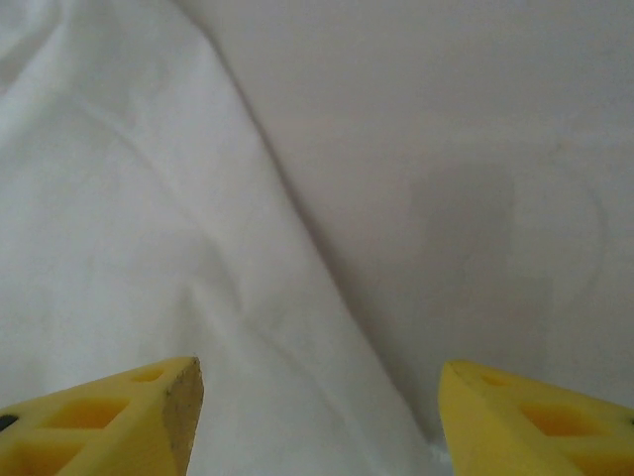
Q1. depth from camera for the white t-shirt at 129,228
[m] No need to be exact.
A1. 0.15 metres

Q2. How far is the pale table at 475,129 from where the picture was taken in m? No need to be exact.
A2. 0.11 metres

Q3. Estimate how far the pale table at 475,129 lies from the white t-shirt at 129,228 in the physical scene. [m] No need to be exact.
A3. 0.13 metres

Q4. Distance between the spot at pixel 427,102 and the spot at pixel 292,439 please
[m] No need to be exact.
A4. 0.12 metres

